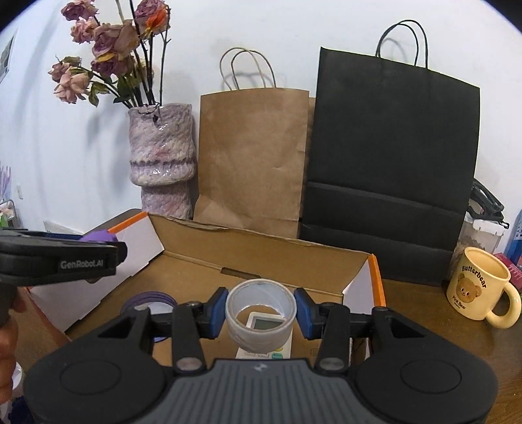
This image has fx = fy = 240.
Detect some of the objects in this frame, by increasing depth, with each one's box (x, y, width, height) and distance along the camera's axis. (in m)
1. white digital device: [236, 311, 56, 49], 0.243 m
2. purple tape roll: [120, 291, 57, 52], 0.258 m
3. black paper bag: [300, 20, 180, 264], 0.281 m
4. open cardboard box: [67, 216, 318, 149], 0.355 m
5. brown paper bag: [194, 63, 115, 175], 0.378 m
6. pink textured vase: [129, 103, 67, 116], 0.382 m

